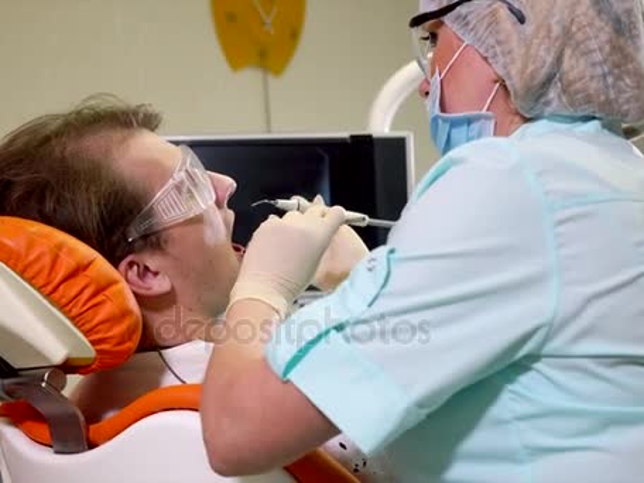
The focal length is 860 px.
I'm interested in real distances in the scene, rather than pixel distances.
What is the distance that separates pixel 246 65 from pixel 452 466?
6.51 ft

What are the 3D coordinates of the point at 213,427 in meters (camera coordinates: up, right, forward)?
(-0.18, -0.11, 0.84)

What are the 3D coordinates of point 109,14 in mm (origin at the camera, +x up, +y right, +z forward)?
(668, -626, 2526)

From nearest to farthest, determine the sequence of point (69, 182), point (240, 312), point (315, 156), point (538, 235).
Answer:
point (538, 235) < point (240, 312) < point (69, 182) < point (315, 156)

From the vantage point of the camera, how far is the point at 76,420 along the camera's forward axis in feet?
3.50

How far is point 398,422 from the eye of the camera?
2.62 feet

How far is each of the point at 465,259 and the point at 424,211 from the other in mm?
70

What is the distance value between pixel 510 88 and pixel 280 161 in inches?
42.1

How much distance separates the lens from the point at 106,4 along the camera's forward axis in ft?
8.28

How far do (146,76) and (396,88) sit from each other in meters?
0.97

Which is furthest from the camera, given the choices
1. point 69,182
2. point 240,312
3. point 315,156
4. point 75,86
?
point 75,86

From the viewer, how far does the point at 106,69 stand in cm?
253

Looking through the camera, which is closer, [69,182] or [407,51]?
[69,182]

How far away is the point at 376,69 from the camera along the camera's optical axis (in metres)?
2.83

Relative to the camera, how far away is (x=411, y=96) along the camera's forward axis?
2.83m

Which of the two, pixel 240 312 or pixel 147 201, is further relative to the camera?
pixel 147 201

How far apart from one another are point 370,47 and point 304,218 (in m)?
1.78

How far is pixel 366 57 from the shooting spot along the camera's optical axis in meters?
2.81

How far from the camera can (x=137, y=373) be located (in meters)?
1.21

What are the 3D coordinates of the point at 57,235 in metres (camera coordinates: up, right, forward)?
(0.01, -0.32, 1.04)

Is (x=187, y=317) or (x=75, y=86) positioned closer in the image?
(x=187, y=317)

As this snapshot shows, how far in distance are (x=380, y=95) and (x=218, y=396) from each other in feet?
3.92

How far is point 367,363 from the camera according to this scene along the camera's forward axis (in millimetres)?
800
